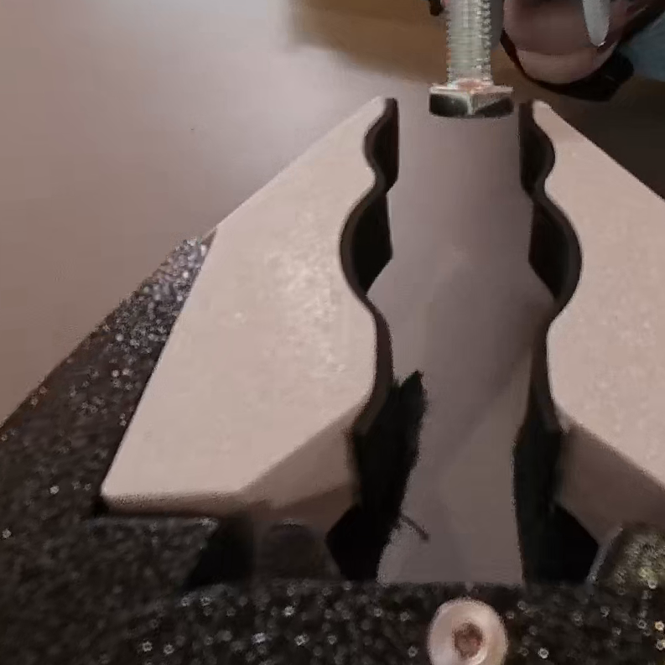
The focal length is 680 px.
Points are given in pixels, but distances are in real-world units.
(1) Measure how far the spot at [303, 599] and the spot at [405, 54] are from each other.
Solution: 29.2 centimeters
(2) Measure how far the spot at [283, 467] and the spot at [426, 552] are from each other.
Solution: 11.4 centimeters
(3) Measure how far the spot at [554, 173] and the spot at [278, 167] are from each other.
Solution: 18.1 centimeters
